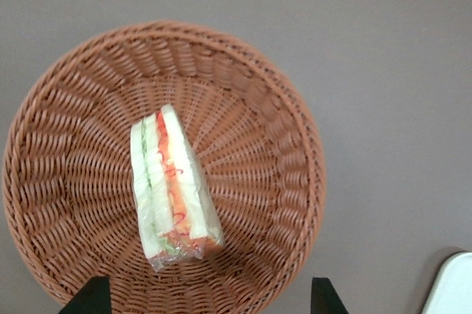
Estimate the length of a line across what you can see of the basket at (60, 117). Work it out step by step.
Physical size ≈ 29.0 cm
Opposite edges: (23, 102), (306, 258)
Size in the image = √((306 − 23)² + (258 − 102)²) = 323 px
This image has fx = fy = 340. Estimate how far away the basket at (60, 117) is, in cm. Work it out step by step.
Distance = focal length × physical size / size in the image = 340 × 29.0 / 323 = 30.5 cm
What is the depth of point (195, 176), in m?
0.272
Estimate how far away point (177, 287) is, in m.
0.355
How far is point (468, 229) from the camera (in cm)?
38.5
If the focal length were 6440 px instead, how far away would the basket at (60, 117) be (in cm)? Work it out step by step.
Distance = focal length × physical size / size in the image = 6440 × 29.0 / 323 = 578.2 cm
